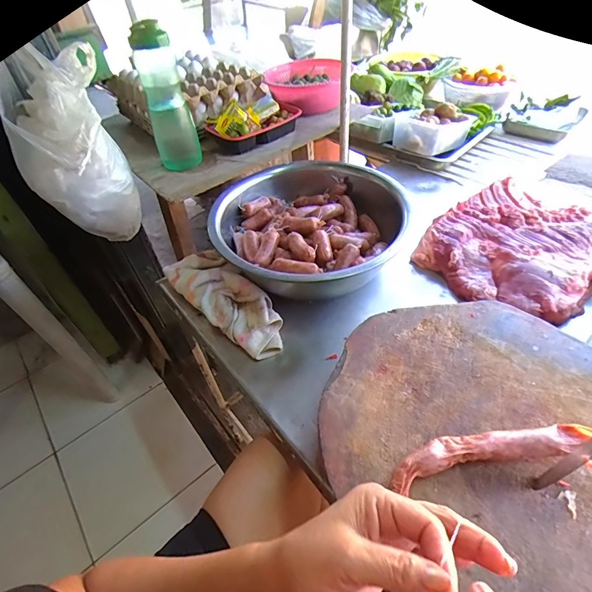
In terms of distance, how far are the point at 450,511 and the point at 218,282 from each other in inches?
20.58

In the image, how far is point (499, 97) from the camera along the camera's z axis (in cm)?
119.5

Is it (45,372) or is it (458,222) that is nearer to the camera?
(458,222)

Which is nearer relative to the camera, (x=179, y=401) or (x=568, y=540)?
(x=568, y=540)

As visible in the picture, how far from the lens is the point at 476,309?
1.744 ft

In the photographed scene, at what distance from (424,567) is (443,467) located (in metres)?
0.175

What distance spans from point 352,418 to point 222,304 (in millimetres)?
323

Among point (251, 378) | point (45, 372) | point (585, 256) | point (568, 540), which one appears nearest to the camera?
point (568, 540)

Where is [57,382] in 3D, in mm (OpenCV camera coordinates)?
(-811, 295, 1251)

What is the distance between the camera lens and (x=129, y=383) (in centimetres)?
133.5

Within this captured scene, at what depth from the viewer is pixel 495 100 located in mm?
1200

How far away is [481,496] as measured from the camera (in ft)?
1.202

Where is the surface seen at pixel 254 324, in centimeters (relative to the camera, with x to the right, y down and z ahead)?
(-7.0, 4.8, 62.3)

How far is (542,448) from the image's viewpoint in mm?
375

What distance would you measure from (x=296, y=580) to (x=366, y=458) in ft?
0.618

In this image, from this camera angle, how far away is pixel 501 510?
0.357 meters

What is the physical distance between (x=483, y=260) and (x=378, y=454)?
18.24 inches

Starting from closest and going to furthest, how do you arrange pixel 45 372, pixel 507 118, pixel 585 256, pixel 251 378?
pixel 251 378 → pixel 585 256 → pixel 507 118 → pixel 45 372

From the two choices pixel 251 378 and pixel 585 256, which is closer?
pixel 251 378

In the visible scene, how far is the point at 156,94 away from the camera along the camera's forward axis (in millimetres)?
735

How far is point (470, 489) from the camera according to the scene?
370 mm

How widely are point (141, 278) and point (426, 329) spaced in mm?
909

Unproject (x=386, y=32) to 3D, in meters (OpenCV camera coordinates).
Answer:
(0.335, -0.980, 1.365)
